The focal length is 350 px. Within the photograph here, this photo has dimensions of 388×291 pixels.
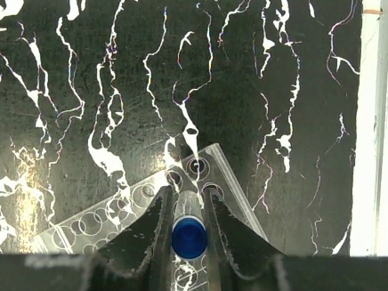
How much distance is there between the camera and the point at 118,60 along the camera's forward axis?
0.250 metres

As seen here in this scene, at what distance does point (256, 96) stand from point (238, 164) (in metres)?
0.050

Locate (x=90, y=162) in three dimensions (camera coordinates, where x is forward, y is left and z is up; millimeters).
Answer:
(251, 75, -12)

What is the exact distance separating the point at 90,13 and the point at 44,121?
8.4cm

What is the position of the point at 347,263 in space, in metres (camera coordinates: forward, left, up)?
(0.033, -0.015, -0.011)

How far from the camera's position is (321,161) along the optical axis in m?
0.249

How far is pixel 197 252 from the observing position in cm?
12.2

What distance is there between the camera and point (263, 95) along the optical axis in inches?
9.82

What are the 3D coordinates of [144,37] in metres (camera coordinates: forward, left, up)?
(0.250, 0.035, 0.077)

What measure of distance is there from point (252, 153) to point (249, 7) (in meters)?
0.104

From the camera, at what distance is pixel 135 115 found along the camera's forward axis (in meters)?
0.250

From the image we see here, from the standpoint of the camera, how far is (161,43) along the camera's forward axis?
250 mm

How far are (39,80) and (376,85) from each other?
9.59 inches

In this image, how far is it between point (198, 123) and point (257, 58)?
63 mm

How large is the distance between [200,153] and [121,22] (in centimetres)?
11.0

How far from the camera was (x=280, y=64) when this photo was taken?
249 mm

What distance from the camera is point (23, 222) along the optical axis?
0.251m

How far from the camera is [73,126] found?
0.251 meters
